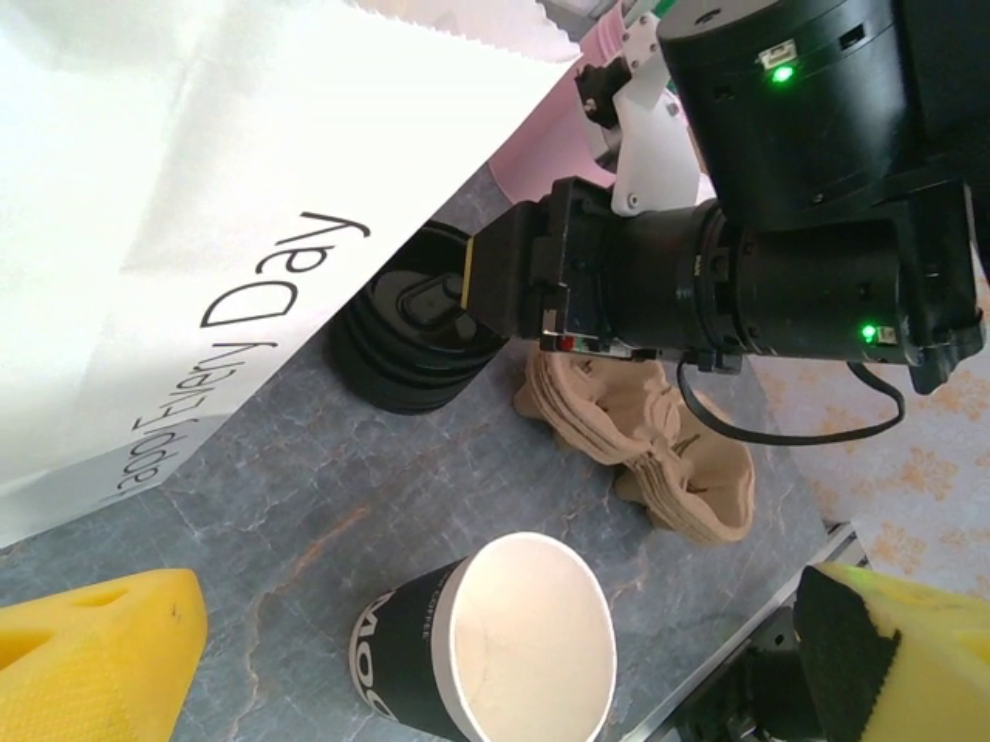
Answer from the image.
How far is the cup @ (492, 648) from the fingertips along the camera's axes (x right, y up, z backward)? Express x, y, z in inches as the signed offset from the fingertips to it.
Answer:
(0.1, -4.2, -8.6)
